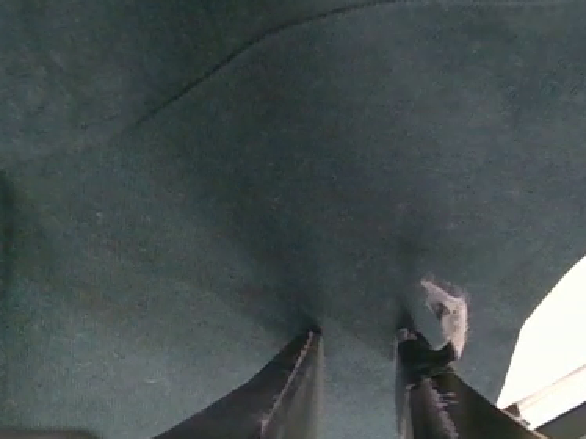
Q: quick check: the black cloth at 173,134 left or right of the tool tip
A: left
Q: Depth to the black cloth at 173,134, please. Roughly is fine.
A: 11 centimeters
